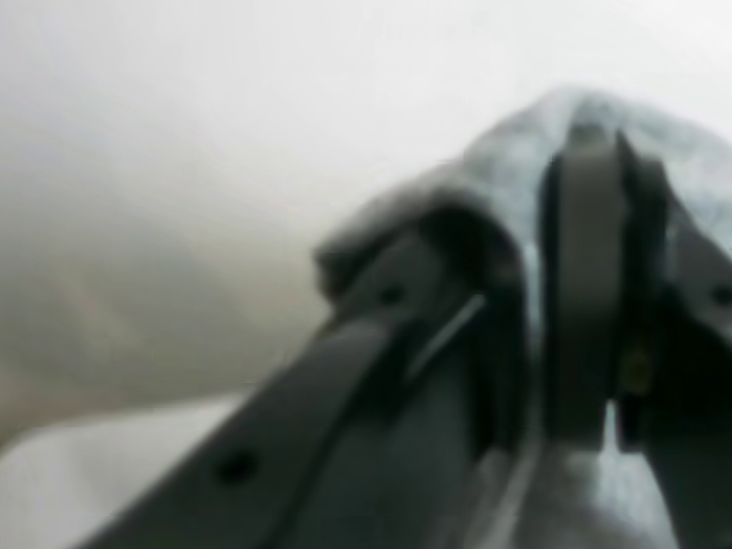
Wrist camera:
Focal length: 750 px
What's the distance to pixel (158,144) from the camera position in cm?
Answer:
Close to 56.7 centimeters.
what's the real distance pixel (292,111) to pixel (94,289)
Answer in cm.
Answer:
The distance is about 22.9 centimeters.
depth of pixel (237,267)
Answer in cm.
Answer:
That's 63.1 centimeters.
